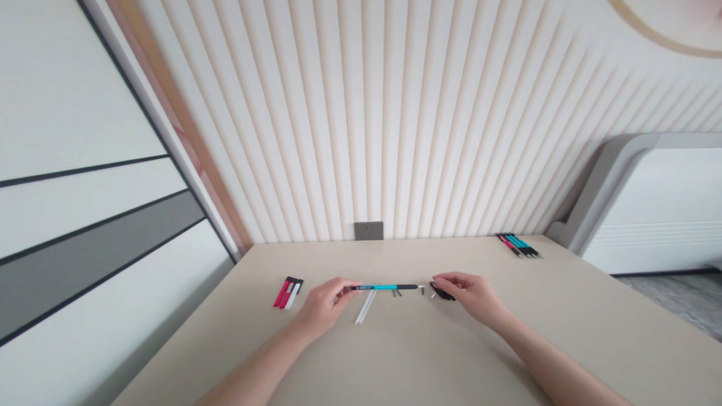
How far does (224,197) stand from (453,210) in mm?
638

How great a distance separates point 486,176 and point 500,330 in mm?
431

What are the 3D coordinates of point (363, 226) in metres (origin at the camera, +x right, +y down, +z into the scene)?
(0.010, 0.092, 0.601)

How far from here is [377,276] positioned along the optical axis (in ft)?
1.560

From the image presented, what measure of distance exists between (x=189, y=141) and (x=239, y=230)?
12.95 inches

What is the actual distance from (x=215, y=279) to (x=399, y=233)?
19.95 inches

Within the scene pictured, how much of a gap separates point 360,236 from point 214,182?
1.409 ft

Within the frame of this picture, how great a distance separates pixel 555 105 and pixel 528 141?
0.335 feet

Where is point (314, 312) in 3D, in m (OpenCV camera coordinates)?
(-0.071, 0.227, 0.327)

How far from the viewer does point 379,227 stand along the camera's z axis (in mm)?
600

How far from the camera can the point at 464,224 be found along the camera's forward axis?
607 mm

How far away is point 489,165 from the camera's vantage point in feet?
1.619

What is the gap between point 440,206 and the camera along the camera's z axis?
577 millimetres

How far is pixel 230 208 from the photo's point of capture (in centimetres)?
56.6

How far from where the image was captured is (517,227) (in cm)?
62.8

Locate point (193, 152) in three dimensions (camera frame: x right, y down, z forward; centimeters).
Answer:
(-36.8, -15.0, 46.0)

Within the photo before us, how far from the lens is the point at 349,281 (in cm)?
35.8

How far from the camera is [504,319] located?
295mm
